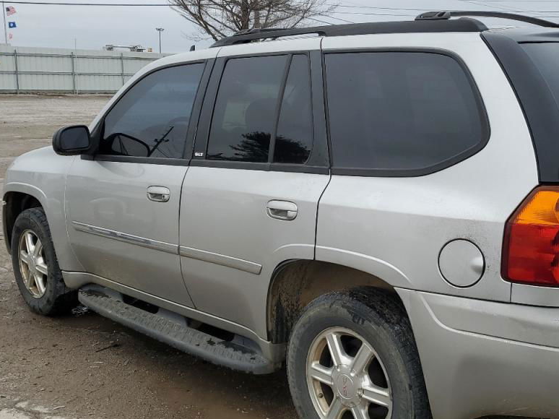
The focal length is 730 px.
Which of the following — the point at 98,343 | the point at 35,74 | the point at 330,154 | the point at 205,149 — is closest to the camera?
the point at 330,154

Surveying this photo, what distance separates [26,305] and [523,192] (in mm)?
4099

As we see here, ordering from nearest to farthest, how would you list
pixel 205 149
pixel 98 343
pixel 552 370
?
pixel 552 370, pixel 205 149, pixel 98 343

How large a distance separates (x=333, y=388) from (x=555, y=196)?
1270mm

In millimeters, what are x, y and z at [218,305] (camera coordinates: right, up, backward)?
(-300, -478, -3645)

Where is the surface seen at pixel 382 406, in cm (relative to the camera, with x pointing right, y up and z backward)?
(43, -82, -298)

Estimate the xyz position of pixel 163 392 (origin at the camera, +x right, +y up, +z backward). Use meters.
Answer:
(-0.61, -0.97, -3.92)

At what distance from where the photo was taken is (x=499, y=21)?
3.23 metres

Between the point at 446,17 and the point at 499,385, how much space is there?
1.54 m

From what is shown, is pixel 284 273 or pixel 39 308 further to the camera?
pixel 39 308

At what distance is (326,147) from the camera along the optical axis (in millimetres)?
3141

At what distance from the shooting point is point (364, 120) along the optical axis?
3.04 meters

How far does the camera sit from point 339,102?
316cm

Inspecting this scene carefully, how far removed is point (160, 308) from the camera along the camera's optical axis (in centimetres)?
424

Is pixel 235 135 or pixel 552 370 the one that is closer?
pixel 552 370

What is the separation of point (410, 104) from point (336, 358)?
1.10 m

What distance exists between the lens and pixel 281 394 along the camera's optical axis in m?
3.89

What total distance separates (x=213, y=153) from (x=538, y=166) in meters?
1.74

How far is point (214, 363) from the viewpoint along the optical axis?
3.78 metres

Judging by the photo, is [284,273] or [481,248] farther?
[284,273]

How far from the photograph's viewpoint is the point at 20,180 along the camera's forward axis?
202 inches

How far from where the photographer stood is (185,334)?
3857 mm

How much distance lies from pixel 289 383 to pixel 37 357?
191cm
